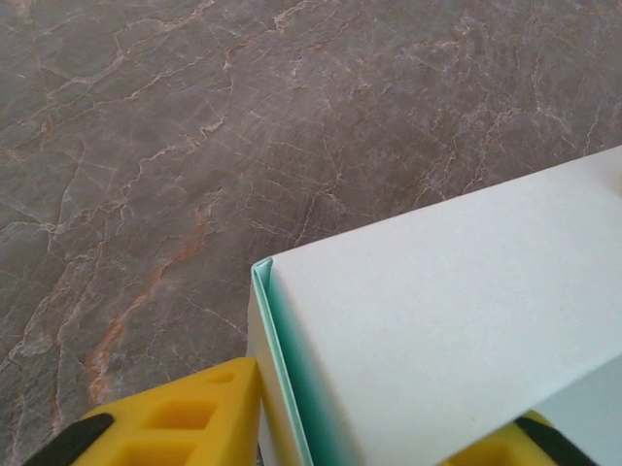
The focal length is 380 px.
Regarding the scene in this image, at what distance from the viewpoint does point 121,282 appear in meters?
0.156

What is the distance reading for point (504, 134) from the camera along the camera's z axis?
0.784 feet

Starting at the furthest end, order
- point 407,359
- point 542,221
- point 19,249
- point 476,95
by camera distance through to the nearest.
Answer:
point 476,95 > point 19,249 > point 542,221 > point 407,359

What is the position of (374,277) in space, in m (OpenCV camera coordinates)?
(0.016, 0.010, 0.092)

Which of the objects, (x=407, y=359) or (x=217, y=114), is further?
(x=217, y=114)

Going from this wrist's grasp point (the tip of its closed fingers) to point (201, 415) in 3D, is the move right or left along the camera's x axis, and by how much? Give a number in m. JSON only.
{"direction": "left", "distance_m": 0.021}

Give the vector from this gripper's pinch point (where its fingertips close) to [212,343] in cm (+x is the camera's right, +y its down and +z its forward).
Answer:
(-3.9, 0.9, 6.1)

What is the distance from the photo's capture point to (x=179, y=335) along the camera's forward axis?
0.501ft

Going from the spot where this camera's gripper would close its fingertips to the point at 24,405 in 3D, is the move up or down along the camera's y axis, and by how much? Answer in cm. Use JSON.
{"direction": "down", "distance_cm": 2.6}

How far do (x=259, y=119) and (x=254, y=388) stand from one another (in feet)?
0.509

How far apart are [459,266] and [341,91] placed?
0.522 ft

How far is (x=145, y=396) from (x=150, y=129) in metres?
0.150

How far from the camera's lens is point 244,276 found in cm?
16.8

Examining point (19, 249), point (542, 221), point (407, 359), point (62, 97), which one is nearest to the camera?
point (407, 359)

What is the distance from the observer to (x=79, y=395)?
0.137m

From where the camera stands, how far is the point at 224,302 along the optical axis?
16.2 centimetres

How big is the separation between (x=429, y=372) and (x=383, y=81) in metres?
0.203

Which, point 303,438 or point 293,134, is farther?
point 293,134

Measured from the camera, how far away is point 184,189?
0.178m

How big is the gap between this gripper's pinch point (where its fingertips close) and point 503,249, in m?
0.060

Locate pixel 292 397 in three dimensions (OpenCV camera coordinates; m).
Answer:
(-0.003, 0.034, 0.080)

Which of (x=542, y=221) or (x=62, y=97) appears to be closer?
(x=542, y=221)

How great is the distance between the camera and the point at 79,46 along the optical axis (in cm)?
19.9

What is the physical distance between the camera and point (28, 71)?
0.612 feet

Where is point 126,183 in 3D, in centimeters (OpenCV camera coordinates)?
(-8.2, -2.3, 17.4)

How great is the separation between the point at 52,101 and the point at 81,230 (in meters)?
0.071

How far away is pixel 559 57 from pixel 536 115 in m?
0.072
